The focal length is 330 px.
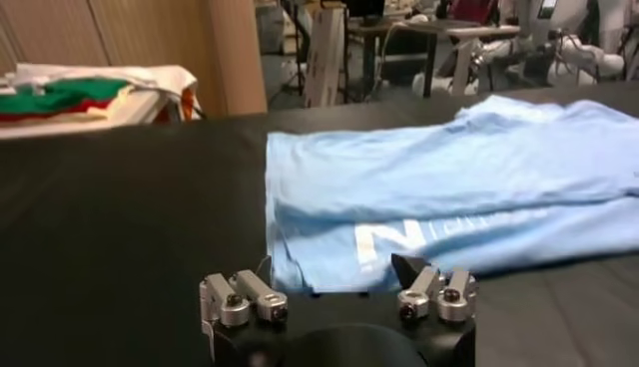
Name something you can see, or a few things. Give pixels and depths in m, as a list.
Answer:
- T-shirt (419,234): 0.291 m

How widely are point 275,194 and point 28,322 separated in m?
0.216

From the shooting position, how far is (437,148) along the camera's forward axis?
434mm

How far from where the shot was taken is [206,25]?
1654 mm

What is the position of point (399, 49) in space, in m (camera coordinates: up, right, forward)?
(1.545, 0.909, 3.727)

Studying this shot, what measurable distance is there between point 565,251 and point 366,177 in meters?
0.196

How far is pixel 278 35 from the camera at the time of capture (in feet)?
17.561

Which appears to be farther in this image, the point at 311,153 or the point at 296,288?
the point at 311,153

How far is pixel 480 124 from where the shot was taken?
18.88 inches

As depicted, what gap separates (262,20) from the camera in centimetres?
541.7

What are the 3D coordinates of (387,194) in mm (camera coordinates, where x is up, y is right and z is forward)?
(-11, 71, 345)

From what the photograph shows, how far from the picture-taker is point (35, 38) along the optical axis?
149.6 centimetres

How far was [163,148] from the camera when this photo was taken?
0.478m

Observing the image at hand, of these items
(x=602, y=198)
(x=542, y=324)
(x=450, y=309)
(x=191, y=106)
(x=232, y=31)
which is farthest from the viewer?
(x=232, y=31)

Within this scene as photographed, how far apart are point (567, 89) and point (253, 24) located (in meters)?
1.107

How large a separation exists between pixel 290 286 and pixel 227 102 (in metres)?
1.774

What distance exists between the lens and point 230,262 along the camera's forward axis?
0.276 m

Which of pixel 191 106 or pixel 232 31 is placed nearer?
pixel 191 106
